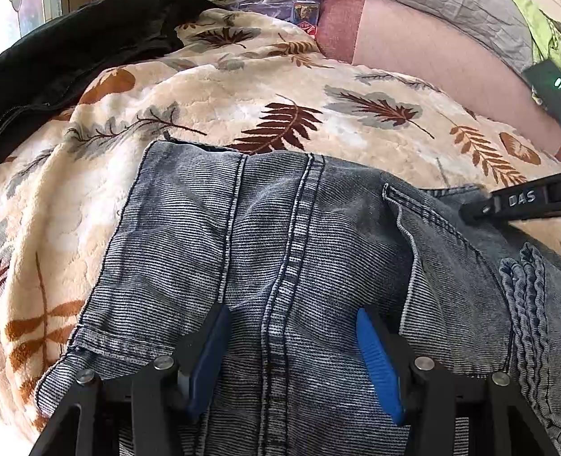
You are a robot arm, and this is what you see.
* **the surface at 138,117 z distance from camera:** 0.22 m
* **measured depth of the pink pillow near 428,48:** 0.44 m
* **depth of the surface at 337,24:** 0.47 m
* **depth reading for the leaf-patterned blanket near 248,80:** 0.30 m
* **range to the surface at 305,188:** 0.15 m
